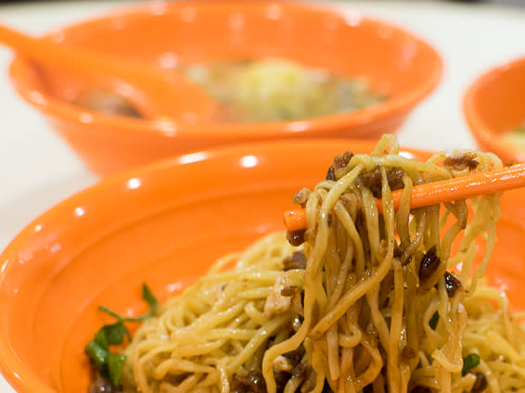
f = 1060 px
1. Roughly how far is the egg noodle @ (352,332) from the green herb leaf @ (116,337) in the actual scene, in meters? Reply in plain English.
The direct distance between the egg noodle @ (352,332) and the green herb leaf @ (116,337) works out to 0.083 meters.
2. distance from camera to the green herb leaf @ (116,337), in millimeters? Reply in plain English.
The green herb leaf @ (116,337) sits 321 millimeters from the camera.
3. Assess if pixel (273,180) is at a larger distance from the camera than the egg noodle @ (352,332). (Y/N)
Y
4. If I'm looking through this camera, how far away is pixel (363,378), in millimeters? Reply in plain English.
The estimated depth of pixel (363,378) from the camera is 283 millimeters.
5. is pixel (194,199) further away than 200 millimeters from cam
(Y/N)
Y
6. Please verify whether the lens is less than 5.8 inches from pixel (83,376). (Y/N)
N
